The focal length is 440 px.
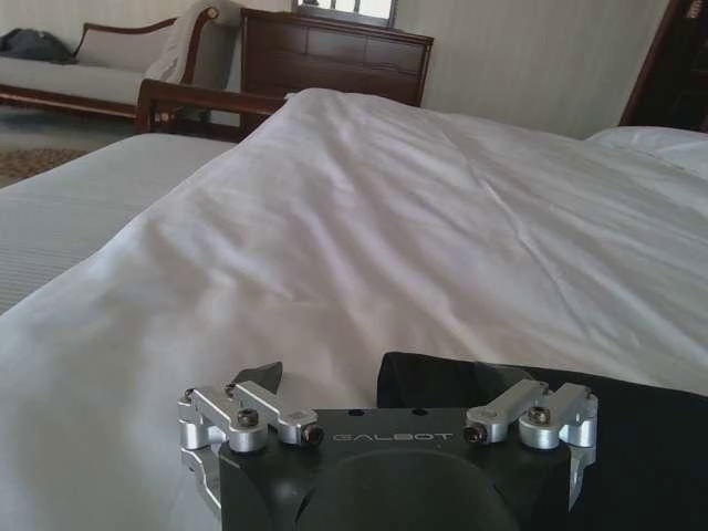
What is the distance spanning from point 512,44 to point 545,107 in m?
0.52

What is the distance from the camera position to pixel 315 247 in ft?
1.20

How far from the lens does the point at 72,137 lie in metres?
2.71

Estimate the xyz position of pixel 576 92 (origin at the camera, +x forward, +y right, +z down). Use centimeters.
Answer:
(319.3, 162.2, -132.1)

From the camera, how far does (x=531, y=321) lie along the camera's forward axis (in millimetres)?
319

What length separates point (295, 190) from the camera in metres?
0.47

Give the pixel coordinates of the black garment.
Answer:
(643, 443)

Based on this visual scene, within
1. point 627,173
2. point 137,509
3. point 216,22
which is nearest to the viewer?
point 137,509

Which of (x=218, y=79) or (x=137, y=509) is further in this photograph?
(x=218, y=79)

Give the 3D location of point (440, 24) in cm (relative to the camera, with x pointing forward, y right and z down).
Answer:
(301.7, 58.4, -171.9)

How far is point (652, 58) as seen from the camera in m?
2.96

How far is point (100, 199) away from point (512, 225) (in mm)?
755

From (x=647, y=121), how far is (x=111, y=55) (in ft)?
12.60

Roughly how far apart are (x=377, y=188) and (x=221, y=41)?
258.0 centimetres

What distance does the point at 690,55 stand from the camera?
2910 mm

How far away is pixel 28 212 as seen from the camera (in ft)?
2.42

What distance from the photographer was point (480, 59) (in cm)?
310.9

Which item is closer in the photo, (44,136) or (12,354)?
(12,354)
